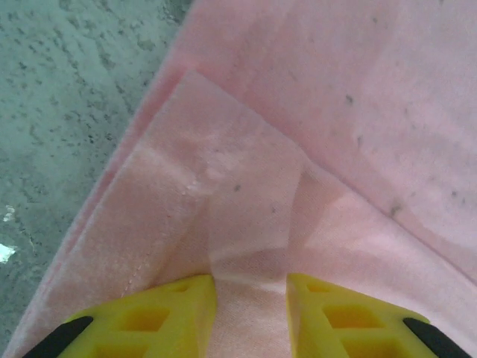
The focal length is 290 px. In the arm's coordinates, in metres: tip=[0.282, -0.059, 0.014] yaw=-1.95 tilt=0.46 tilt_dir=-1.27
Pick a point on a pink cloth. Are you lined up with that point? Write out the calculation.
Pink cloth: pixel (315, 153)
Going straight down, the gripper lands at: (243, 285)
Offset right in the picture: about 0.025 m
Offset up in the picture: about 0.042 m
Picture right, in the arm's axes = (cos(yaw), sin(yaw)) = (cos(-1.95), sin(-1.95)) = (-0.370, -0.929)
Picture up, in the arm's axes = (-sin(yaw), cos(yaw)) = (0.929, -0.370)
Move = offset right * picture right + offset up * picture up = 0.025 * (-0.370, -0.929) + 0.042 * (0.929, -0.370) = (0.030, -0.039) m
New position = tip + move = (0.282, -0.059) + (0.030, -0.039) = (0.312, -0.098) m
Length of the move = sqrt(0.030^2 + (-0.039)^2) = 0.049 m
Lined up (within 0.02 m)? 0.049 >= 0.02, so no
